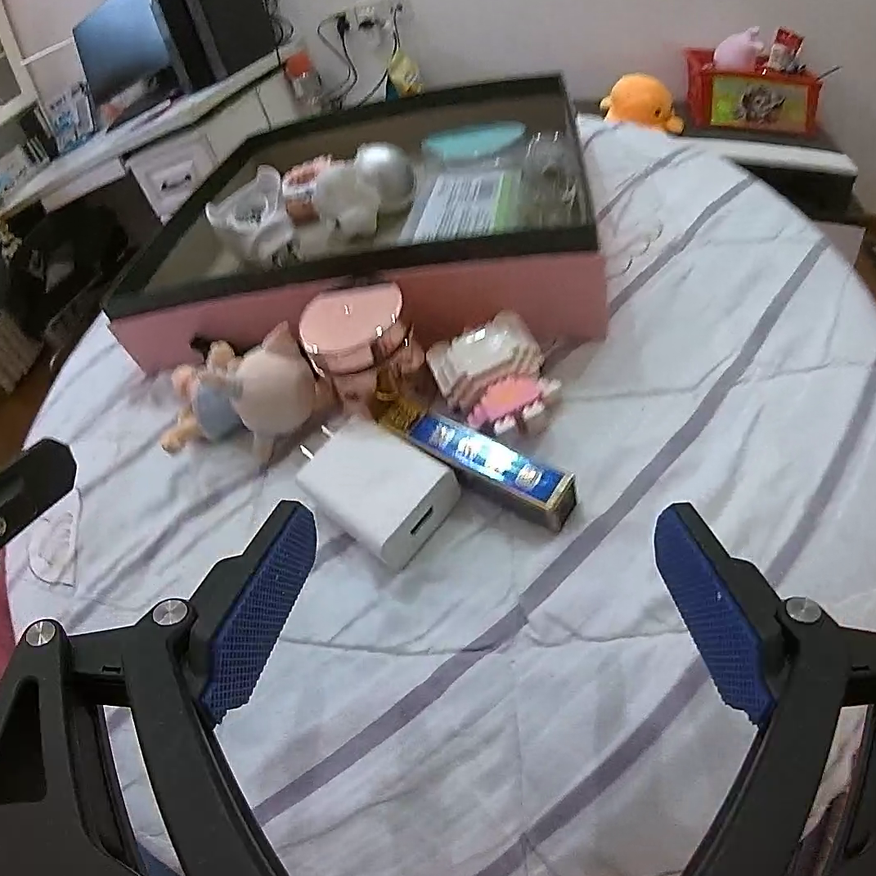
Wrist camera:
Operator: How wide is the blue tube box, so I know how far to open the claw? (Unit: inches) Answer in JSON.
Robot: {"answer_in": 0.8}
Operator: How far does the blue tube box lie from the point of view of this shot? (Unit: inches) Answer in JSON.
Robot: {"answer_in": 6.8}
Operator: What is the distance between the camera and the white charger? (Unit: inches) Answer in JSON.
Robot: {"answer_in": 6.6}
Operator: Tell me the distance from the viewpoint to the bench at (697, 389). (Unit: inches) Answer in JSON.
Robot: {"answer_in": 7.7}
